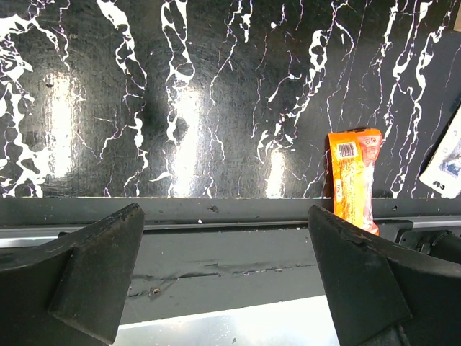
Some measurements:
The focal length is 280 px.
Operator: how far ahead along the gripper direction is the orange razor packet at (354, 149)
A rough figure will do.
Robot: 17 centimetres
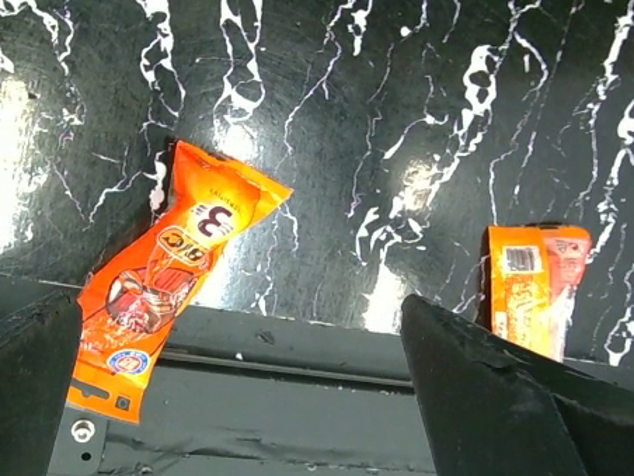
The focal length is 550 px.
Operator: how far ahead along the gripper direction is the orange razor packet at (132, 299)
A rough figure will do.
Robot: 9 centimetres
